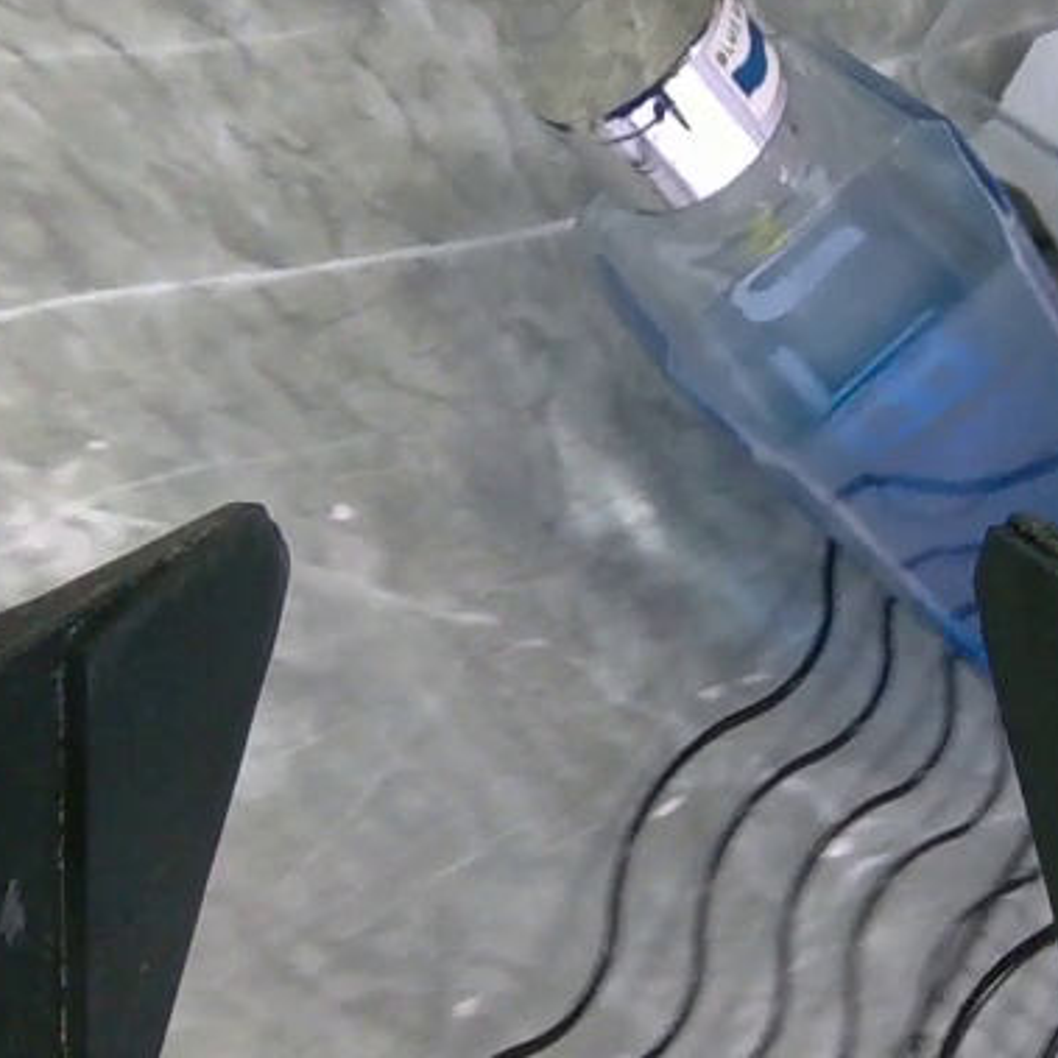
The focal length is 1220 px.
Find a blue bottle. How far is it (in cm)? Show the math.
Location: (830, 288)
Edges: (721, 425), (1009, 205)
Size in the image = √((1009 − 721)² + (425 − 205)²) = 362 px
Physical size ≈ 5.9 cm
Distance from the camera = focal length × physical size / size in the image = 1220 × 5.9 / 362 = 19.9 cm
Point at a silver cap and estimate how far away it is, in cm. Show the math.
Location: (657, 79)
Edges: (589, 153), (746, 6)
Size in the image = √((746 − 589)² + (153 − 6)²) = 215 px
Physical size ≈ 3.1 cm
Distance from the camera = focal length × physical size / size in the image = 1220 × 3.1 / 215 = 17.6 cm
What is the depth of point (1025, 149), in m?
0.255
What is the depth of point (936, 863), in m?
0.391
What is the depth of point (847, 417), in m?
0.203
